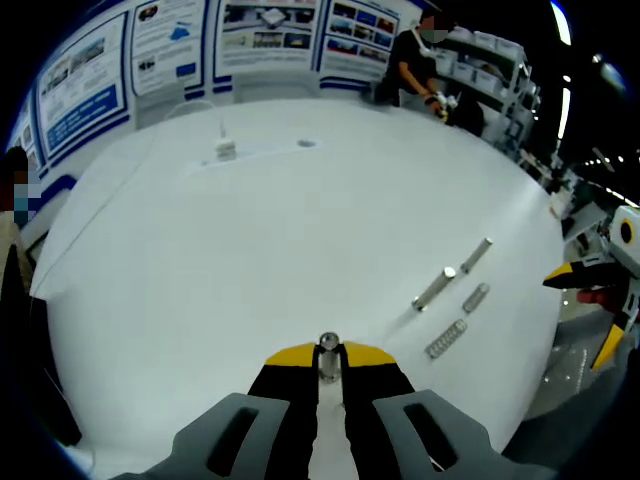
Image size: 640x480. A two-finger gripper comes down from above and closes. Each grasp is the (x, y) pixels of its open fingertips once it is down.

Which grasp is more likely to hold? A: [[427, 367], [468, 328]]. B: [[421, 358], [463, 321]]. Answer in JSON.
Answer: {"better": "B", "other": "slips"}

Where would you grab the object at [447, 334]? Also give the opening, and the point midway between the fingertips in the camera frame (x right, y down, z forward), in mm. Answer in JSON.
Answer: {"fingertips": [[419, 364], [466, 320]], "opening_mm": 83, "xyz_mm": [121, 94, 167]}

